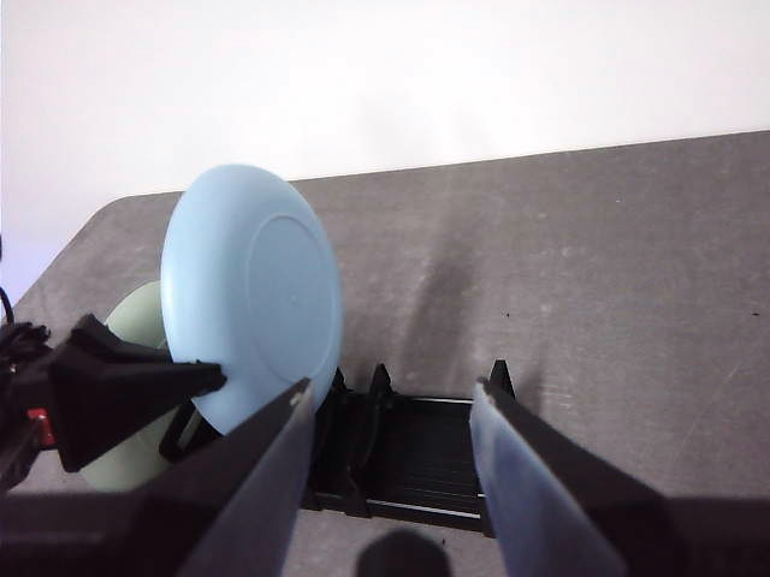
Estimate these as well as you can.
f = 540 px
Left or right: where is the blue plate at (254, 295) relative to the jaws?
That's left.
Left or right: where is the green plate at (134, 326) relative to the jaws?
That's left.
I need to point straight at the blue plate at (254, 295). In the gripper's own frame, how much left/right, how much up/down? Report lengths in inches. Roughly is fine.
Move the gripper 3 in left and 2 in down.
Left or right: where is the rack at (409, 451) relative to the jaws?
That's right.
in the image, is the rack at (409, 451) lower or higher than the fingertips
The rack at (409, 451) is lower in the image.
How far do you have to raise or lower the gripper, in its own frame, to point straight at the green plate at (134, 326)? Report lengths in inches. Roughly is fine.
Go 5 in down.
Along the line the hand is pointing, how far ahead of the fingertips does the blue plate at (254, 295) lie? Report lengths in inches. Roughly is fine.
8 in from the fingertips.
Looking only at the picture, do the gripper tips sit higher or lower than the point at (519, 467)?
In the picture, the gripper tips appear higher than the point at (519, 467).
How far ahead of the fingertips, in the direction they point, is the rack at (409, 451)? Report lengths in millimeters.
297 mm or so.
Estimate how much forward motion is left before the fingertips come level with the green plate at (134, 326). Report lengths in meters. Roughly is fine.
0.29 m along the approach axis.
